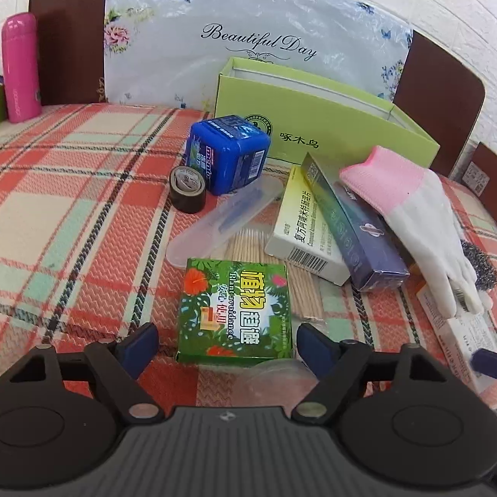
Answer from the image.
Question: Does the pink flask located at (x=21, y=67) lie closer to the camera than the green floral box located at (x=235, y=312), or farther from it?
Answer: farther

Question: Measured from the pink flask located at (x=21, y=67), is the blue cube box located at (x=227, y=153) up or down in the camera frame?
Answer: down

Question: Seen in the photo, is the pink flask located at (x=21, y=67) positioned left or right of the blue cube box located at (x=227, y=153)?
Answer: left

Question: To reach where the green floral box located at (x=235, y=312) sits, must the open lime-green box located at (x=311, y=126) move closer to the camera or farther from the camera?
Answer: closer

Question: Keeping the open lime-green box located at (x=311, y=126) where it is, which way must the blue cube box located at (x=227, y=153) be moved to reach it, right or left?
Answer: right

